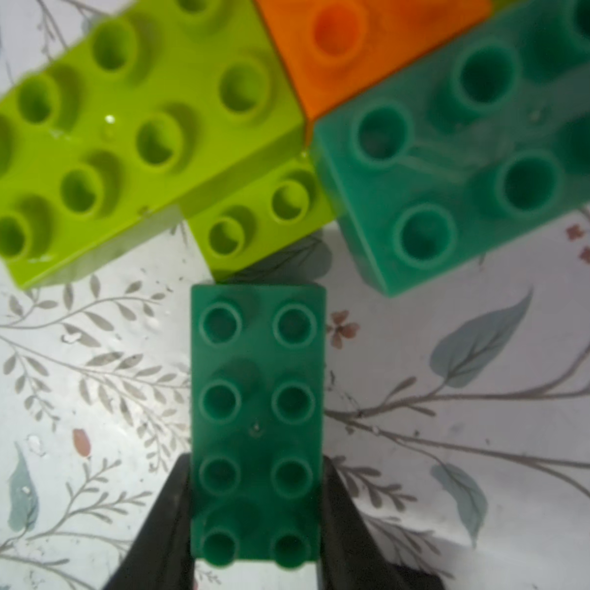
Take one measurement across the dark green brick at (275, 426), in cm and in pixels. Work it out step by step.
Actual size ≈ 3.1 cm
Endpoints: (192, 426), (322, 426)
Size in pixels = 322 - 192 = 130 px
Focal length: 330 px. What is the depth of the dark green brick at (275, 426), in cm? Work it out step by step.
Depth = focal length * actual size / size in pixels = 330 * 3.1 / 130 = 7.9 cm
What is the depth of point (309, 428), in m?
0.08
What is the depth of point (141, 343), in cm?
10.6
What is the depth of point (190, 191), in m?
0.07
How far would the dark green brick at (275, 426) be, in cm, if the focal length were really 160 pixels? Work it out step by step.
Depth = focal length * actual size / size in pixels = 160 * 3.1 / 130 = 3.8 cm
